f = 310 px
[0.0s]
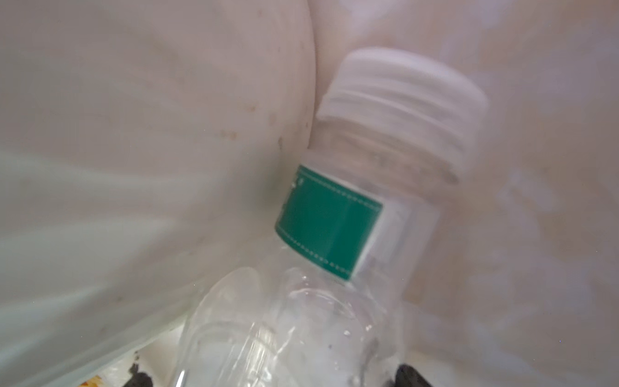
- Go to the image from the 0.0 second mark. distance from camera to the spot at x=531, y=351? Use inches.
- 3.9 inches
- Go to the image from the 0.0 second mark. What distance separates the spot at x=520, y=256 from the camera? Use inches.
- 4.0 inches
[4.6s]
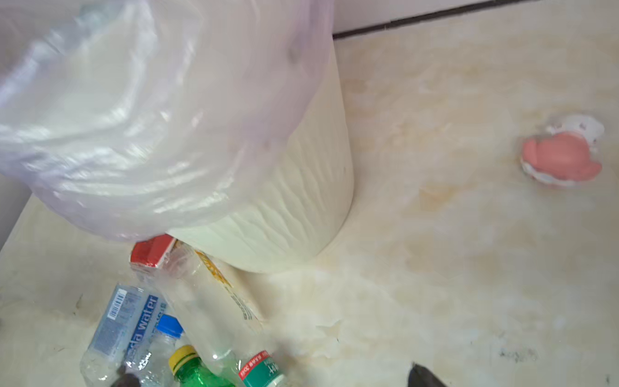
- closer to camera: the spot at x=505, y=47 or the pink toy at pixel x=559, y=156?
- the pink toy at pixel x=559, y=156
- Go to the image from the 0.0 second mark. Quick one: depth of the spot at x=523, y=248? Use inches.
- 4.0 inches
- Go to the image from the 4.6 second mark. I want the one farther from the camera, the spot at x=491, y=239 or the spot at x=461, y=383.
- the spot at x=491, y=239
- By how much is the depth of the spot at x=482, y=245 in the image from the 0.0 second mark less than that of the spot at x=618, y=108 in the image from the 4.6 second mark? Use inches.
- 9.8 inches
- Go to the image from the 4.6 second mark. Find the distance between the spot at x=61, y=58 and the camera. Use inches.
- 3.9 inches
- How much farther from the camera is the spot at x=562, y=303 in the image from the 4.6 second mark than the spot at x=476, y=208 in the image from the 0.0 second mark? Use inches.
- 7.2 inches
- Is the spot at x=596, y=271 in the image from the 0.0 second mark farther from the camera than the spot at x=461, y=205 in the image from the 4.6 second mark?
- nope
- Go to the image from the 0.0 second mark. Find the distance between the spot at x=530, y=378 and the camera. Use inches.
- 3.9 inches
